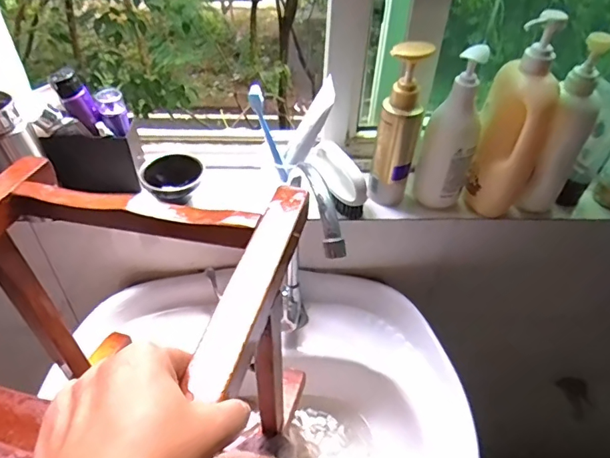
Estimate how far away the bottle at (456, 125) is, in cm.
63.6
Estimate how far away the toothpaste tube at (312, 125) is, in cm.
62.9
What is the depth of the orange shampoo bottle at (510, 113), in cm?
61.5
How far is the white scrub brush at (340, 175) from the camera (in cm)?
69.7
